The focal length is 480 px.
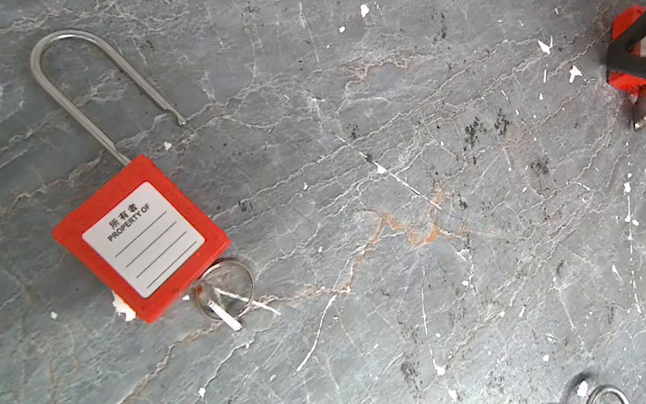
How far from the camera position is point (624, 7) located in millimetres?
277

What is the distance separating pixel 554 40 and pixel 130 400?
27.0cm

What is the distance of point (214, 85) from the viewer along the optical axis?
22.3 cm

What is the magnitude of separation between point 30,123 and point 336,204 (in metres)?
0.122

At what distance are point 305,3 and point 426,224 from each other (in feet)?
0.384

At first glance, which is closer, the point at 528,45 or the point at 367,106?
the point at 367,106

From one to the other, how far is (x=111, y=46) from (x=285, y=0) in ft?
0.253

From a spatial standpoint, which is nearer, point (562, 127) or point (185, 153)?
point (185, 153)

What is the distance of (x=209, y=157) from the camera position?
219mm

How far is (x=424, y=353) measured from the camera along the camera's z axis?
225 millimetres

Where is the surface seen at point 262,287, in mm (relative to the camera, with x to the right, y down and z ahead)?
(-23, 33, 216)

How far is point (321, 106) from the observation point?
0.757ft

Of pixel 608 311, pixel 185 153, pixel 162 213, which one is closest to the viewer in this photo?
pixel 162 213

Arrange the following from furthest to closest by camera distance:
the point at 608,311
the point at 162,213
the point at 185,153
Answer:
the point at 608,311 → the point at 185,153 → the point at 162,213

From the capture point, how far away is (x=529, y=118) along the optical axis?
0.825 feet

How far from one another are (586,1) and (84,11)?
10.70 inches

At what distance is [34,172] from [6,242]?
0.025 meters

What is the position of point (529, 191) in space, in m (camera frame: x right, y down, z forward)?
(0.114, -0.006, 0.246)

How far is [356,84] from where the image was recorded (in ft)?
0.773

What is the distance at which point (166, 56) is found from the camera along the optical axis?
0.221 metres

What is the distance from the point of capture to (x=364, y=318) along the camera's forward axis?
222 millimetres

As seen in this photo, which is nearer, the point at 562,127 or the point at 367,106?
the point at 367,106

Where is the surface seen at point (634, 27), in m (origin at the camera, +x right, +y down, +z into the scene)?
(0.181, -0.095, 0.243)
